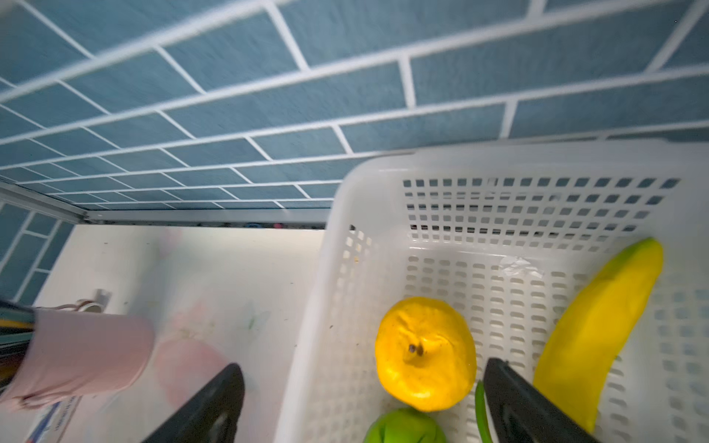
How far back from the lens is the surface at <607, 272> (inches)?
The surface at <607, 272> sits about 7.6in away.
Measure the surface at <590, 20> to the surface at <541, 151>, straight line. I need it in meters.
Looks like 0.065m.
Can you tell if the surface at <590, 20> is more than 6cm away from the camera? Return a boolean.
true
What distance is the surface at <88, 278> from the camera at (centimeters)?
Depth: 44.7cm.
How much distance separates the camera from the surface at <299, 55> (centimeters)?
It's 15.2cm away.
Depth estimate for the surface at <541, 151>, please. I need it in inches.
It's about 6.4in away.
